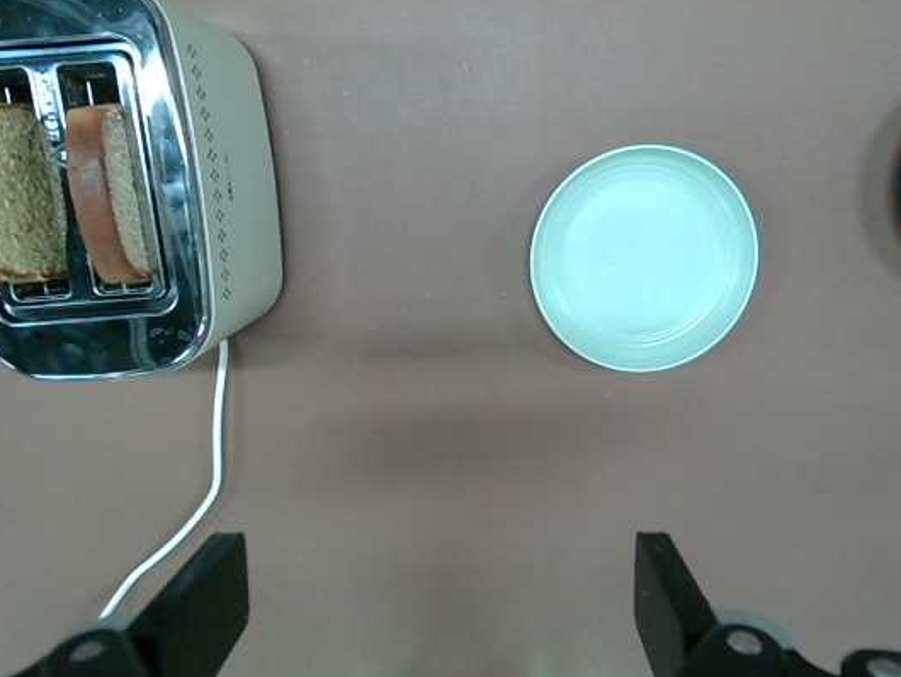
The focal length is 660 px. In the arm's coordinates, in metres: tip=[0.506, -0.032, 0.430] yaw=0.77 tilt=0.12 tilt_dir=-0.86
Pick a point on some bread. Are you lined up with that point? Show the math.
Bread: at (0, 221)
Where the gripper would land: (476, 264)
Offset right in the picture ~ -0.275 m
Offset up in the picture ~ 0.064 m
Picture right, in the arm's axes = (cos(yaw), sin(yaw)) = (cos(0.77), sin(0.77)) = (0.718, 0.696)
Picture up, in the arm's axes = (-sin(yaw), cos(yaw)) = (-0.696, 0.718)
Move = offset right * picture right + offset up * picture up = -0.275 * (0.718, 0.696) + 0.064 * (-0.696, 0.718) = (-0.242, -0.145) m
Target = tip + move = (0.506, -0.032) + (-0.242, -0.145) = (0.264, -0.177) m
Distance to move = sqrt((-0.242)**2 + (-0.145)**2) = 0.282 m
Lined up (within 0.02 m)? 0.282 >= 0.02, so no
